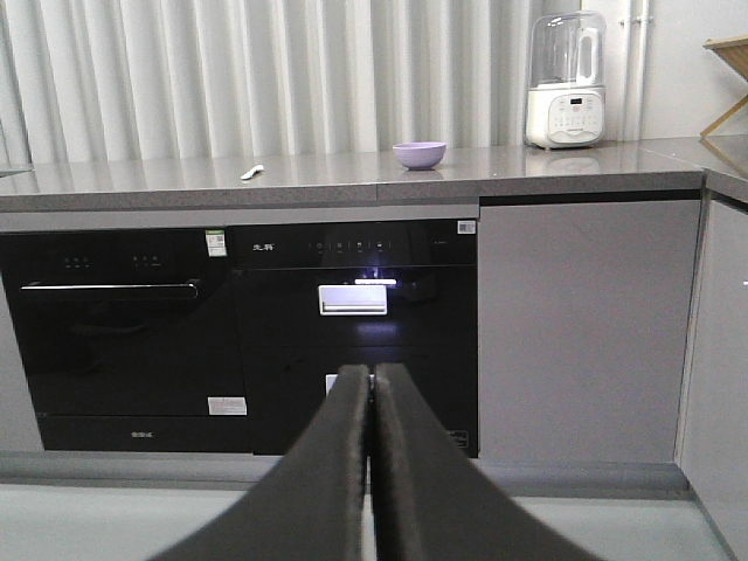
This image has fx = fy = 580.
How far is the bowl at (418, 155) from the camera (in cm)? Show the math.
True size ≈ 11.0 cm
Edges: (397, 157), (443, 153)
Size in the image = √((443 - 397)² + (157 - 153)²) = 46 px
Depth = focal length × true size / size in the image = 580 × 11.0 / 46 = 138.7 cm
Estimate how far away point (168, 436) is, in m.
1.551
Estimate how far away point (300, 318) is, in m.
1.407
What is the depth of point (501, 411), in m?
1.427
